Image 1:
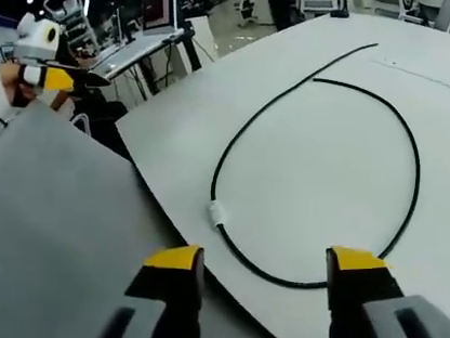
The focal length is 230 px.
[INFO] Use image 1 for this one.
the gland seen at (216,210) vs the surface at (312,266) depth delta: 7.0 centimetres
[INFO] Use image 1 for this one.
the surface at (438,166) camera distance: 20.6 centimetres
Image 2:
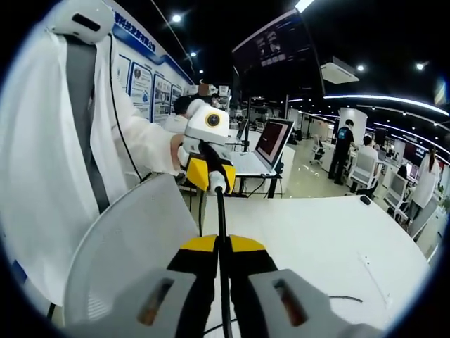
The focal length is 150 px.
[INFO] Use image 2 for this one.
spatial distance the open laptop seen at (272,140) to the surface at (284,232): 43.9 centimetres
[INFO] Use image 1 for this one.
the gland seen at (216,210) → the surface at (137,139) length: 31.3 centimetres
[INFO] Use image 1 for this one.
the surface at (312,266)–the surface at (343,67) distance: 45.7 centimetres
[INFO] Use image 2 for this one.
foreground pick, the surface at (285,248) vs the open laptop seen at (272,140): the surface at (285,248)
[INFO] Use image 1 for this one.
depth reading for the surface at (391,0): 143.6 centimetres
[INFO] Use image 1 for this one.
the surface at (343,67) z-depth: 44.4 centimetres
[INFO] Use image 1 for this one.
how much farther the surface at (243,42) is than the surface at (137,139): 265.4 centimetres
